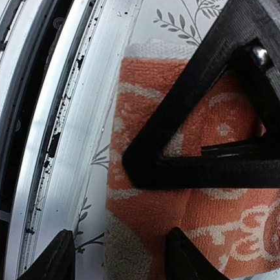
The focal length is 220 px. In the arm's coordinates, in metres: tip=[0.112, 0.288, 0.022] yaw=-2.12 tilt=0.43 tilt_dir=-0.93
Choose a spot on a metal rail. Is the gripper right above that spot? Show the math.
Metal rail: at (70, 101)
Spot straight below the gripper: (119, 238)
Gap right in the image ≈ -0.021 m
Gap up in the image ≈ 0.065 m
Image right, in the arm's axes = (cos(yaw), sin(yaw)) = (cos(-2.12), sin(-2.12)) = (-0.522, -0.853)
Image up, in the arm's axes = (-sin(yaw), cos(yaw)) = (0.853, -0.522)
Move = gap right × image right + gap up × image up = -0.021 × (-0.522, -0.853) + 0.065 × (0.853, -0.522) = (0.066, -0.016) m
Target = tip + move = (0.112, 0.288) + (0.066, -0.016) = (0.178, 0.272) m
Length of the move = √(0.066² + (-0.016)²) = 0.068 m
Lined up (within 0.02 m)? 0.068 ≥ 0.02, so no
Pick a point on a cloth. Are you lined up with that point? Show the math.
Cloth: at (218, 225)
Spot straight below the gripper: (119, 238)
Gap right in the image ≈ 0.052 m
Gap up in the image ≈ 0.000 m
Image right, in the arm's axes = (cos(yaw), sin(yaw)) = (cos(-2.12), sin(-2.12)) = (-0.522, -0.853)
Image up, in the arm's axes = (-sin(yaw), cos(yaw)) = (0.853, -0.522)
Move = gap right × image right + gap up × image up = 0.052 × (-0.522, -0.853) + 0.000 × (0.853, -0.522) = (-0.027, -0.044) m
Target = tip + move = (0.112, 0.288) + (-0.027, -0.044) = (0.085, 0.244) m
Length of the move = √((-0.027)² + (-0.044)²) = 0.052 m
Lined up (within 0.02 m)? 0.052 ≥ 0.02, so no
